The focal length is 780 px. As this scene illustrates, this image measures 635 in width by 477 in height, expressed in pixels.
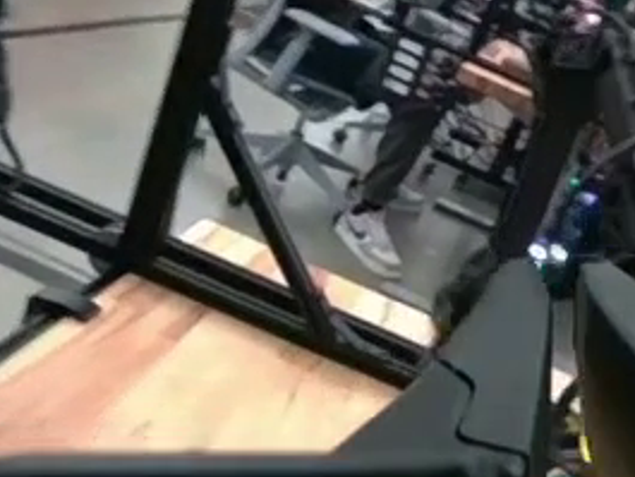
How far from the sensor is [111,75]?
3.728 m

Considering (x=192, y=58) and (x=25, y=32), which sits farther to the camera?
(x=25, y=32)

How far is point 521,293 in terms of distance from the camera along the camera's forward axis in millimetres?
91

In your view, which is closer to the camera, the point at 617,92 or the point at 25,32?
the point at 617,92

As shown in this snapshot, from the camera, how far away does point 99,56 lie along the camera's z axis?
3.910 metres

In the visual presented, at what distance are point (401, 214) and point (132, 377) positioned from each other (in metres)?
2.604

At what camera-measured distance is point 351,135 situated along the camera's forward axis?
3.570 metres

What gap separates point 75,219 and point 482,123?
2.989 metres

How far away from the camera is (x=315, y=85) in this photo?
2.908m

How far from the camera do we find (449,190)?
368.1 centimetres

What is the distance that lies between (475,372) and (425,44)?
8.214 feet

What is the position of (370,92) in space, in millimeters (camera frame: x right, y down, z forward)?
(189, -513, 2714)

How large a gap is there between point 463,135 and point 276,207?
9.965ft

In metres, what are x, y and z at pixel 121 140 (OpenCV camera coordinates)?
(-0.710, -0.375, 3.090)

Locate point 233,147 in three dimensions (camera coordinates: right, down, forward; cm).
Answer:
(-8.2, -9.6, 83.5)

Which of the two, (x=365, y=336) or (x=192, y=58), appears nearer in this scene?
(x=192, y=58)

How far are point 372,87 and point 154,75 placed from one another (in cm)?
158.2

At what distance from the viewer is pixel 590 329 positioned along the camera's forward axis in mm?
91

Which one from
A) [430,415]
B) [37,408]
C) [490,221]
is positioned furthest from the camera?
[490,221]

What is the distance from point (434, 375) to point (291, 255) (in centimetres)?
78.4

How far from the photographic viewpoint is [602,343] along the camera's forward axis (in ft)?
0.284

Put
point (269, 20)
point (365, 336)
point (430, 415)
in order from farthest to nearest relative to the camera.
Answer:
1. point (269, 20)
2. point (365, 336)
3. point (430, 415)

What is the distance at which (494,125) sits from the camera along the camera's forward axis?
3663 millimetres
